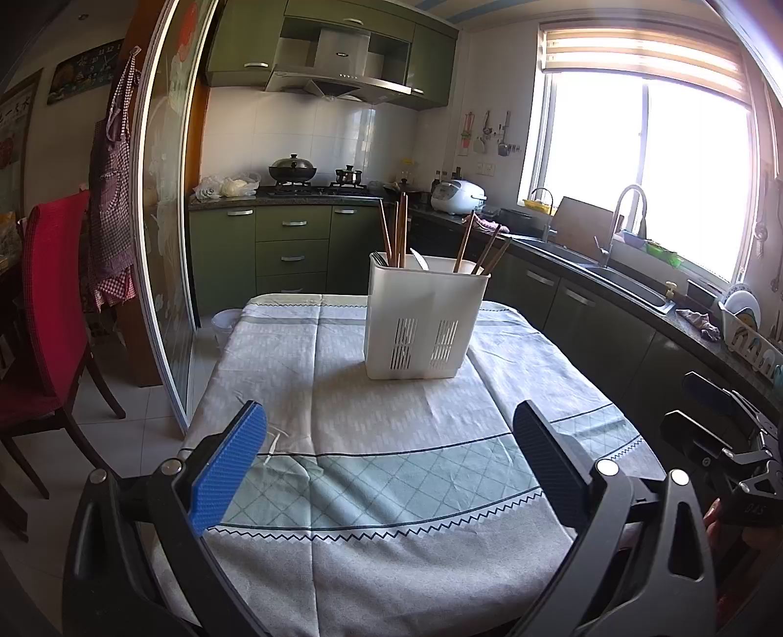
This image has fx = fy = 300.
In this picture, how far from the camera is the white plastic utensil caddy seen at (422, 315)?
[1] 30.8 inches [2] 14.5 inches [3] 6.8 inches [4] 3.2 inches
[2] 14.5 inches
Set the gripper width for the white plastic utensil caddy seen at (422, 315): how wide is it?
[1] 5.6 inches [2] 11.4 inches
[1] 5.6 inches
